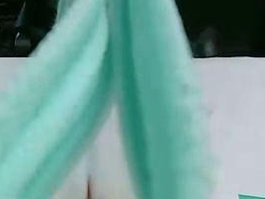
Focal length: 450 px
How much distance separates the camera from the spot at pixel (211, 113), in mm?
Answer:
The camera is 450mm from the spot at pixel (211, 113).
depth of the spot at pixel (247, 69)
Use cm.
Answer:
Looks like 51.3cm.
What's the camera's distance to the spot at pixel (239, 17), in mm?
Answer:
I'd say 585mm.
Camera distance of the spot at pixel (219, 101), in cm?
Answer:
The camera is 46.6cm from the spot at pixel (219, 101).
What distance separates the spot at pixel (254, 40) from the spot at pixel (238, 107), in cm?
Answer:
The distance is about 18.5cm.
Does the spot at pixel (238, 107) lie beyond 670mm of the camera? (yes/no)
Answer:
no
